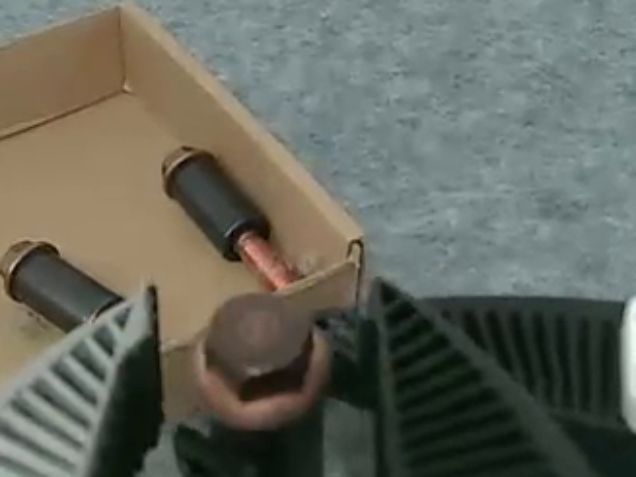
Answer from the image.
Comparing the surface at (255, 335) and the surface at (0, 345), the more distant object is the surface at (0, 345).
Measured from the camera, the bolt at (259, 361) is 0.117 meters away.
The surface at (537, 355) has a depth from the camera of 0.134 meters.
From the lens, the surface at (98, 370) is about 0.100 meters away.
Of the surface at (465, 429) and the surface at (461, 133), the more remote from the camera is the surface at (461, 133).
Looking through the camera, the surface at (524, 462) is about 0.094 meters away.
